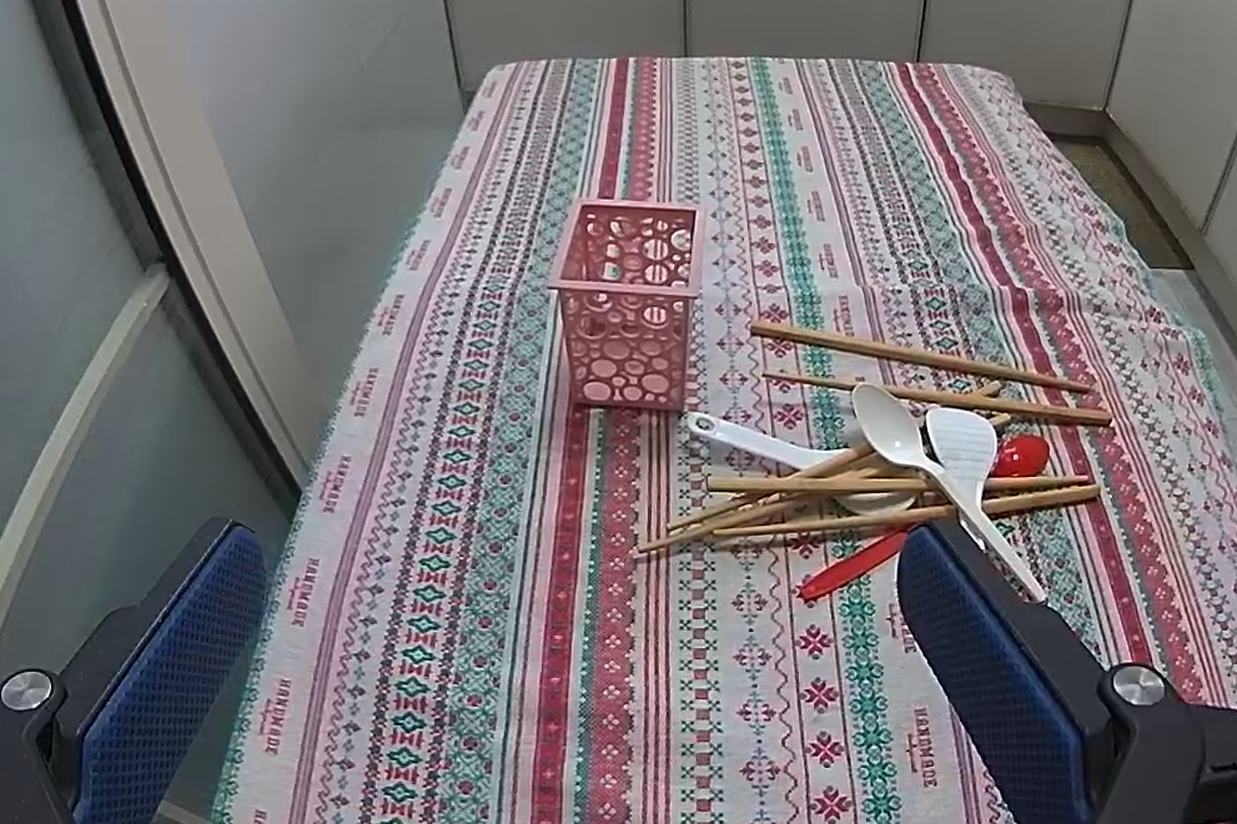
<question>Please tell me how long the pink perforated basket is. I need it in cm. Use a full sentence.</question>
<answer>A ruler laid along the pink perforated basket would read about 12.1cm.</answer>
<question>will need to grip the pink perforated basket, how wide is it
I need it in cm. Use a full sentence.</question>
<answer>The real-world width of the pink perforated basket is close to 7.0cm.</answer>
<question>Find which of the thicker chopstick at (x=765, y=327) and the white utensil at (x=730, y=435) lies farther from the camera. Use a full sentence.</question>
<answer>From the camera's viewpoint, the farther of the thicker chopstick at (x=765, y=327) and the white utensil at (x=730, y=435) is the thicker chopstick.</answer>
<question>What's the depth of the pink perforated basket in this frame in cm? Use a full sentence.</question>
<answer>From where the picture was taken, the pink perforated basket is about 42.4cm away.</answer>
